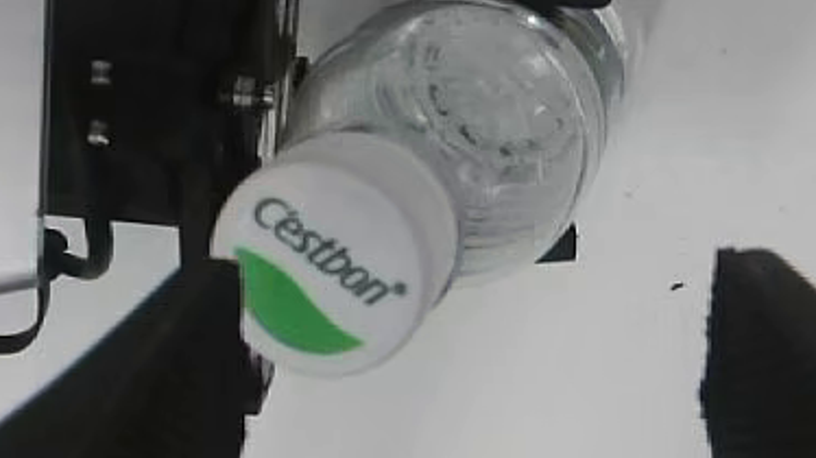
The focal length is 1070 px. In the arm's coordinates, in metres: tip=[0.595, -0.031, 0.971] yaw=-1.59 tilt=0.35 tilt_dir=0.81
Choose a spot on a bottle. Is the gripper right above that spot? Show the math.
Bottle: pixel (446, 134)
Spot straight below the gripper: (584, 162)
Offset right in the image ≈ -0.022 m
Offset up in the image ≈ 0.008 m
Image right, in the arm's axes = (cos(yaw), sin(yaw)) = (cos(-1.59), sin(-1.59)) = (-0.019, -1.000)
Image up, in the arm's axes = (-sin(yaw), cos(yaw)) = (1.000, -0.019)
Move = offset right * image right + offset up * image up = -0.022 * (-0.019, -1.000) + 0.008 * (1.000, -0.019) = (0.008, 0.022) m
New position = tip + move = (0.595, -0.031) + (0.008, 0.022) = (0.603, -0.009) m
Length of the move = sqrt(0.008^2 + 0.022^2) = 0.023 m
Lined up (within 0.02 m)? 0.023 >= 0.02, so no
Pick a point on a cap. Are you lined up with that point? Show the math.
Cap: pixel (339, 236)
Spot straight below the gripper: (584, 162)
Offset right in the image ≈ -0.020 m
Offset up in the image ≈ 0.007 m (measured parallel to the ground, though from here the point appears below the landing spot)
Image right, in the arm's axes = (cos(yaw), sin(yaw)) = (cos(-1.59), sin(-1.59)) = (-0.019, -1.000)
Image up, in the arm's axes = (-sin(yaw), cos(yaw)) = (1.000, -0.019)
Move = offset right * image right + offset up * image up = -0.020 * (-0.019, -1.000) + 0.007 * (1.000, -0.019) = (0.007, 0.020) m
New position = tip + move = (0.595, -0.031) + (0.007, 0.020) = (0.602, -0.011) m
Length of the move = sqrt(0.007^2 + 0.020^2) = 0.021 m
Lined up (within 0.02 m)? 0.021 >= 0.02, so no
